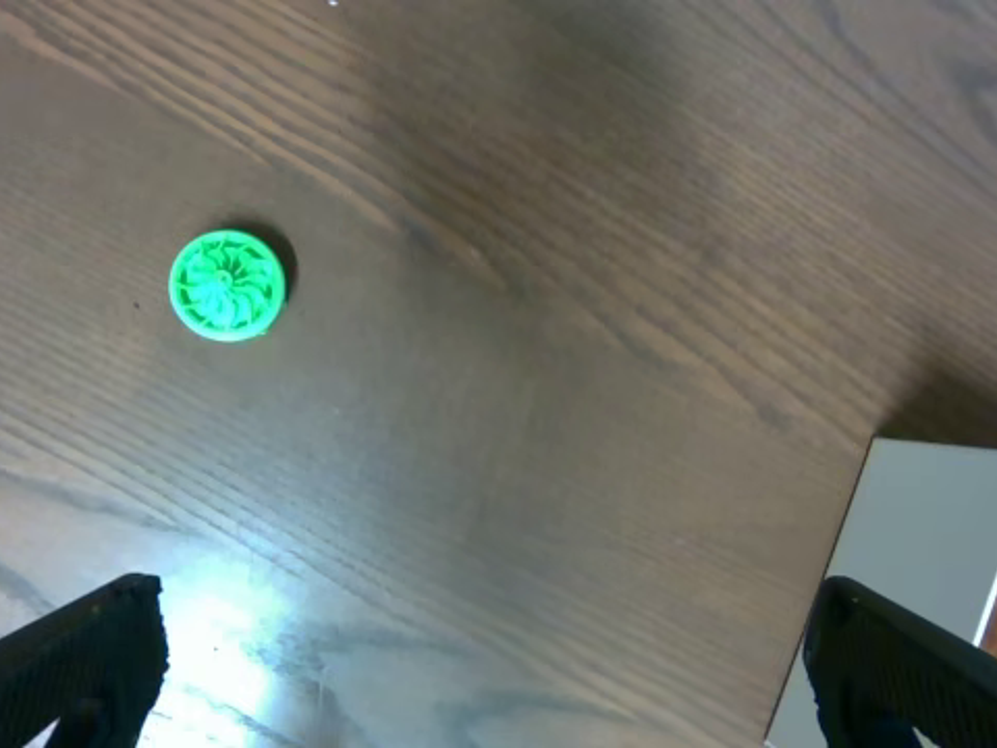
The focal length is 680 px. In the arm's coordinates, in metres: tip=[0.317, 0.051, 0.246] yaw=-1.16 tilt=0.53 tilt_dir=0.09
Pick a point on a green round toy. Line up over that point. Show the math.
Green round toy: at (229, 279)
Going straight down, the gripper lands at: (382, 463)
Offset right in the picture ≈ -0.073 m
Offset up in the picture ≈ 0.087 m
Picture right, in the arm's axes = (cos(yaw), sin(yaw)) = (cos(-1.16), sin(-1.16)) = (0.399, -0.917)
Picture up, in the arm's axes = (-sin(yaw), cos(yaw)) = (0.917, 0.399)
Move = offset right × picture right + offset up × picture up = -0.073 × (0.399, -0.917) + 0.087 × (0.917, 0.399) = (0.051, 0.102) m
New position = tip + move = (0.317, 0.051) + (0.051, 0.102) = (0.368, 0.153) m
Length of the move = √(0.051² + 0.102²) = 0.114 m
Lined up already (within 0.02 m)? 0.114 ≥ 0.02, so no
